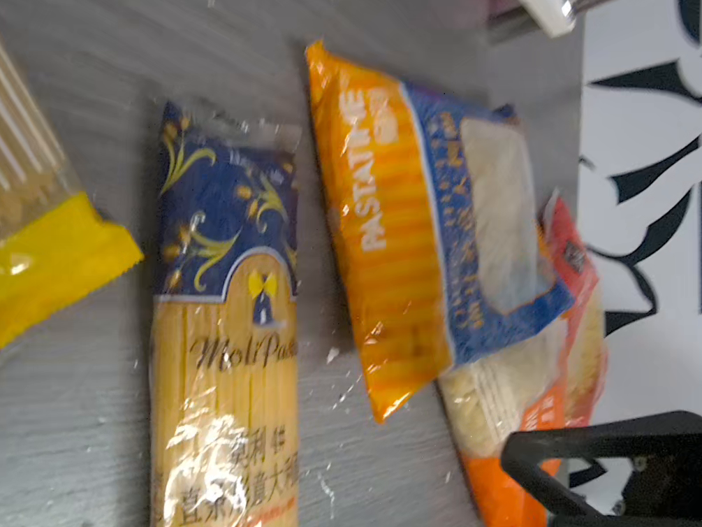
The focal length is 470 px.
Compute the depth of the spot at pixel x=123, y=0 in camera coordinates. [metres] 0.186
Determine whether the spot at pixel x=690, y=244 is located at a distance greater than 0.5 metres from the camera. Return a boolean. True
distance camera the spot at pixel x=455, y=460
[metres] 0.403
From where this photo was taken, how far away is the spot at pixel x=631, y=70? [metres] 0.761
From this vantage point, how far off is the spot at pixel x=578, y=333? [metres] 0.528
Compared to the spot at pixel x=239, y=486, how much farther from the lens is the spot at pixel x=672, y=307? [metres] 0.501
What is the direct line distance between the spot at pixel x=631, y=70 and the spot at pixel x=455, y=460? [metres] 0.632
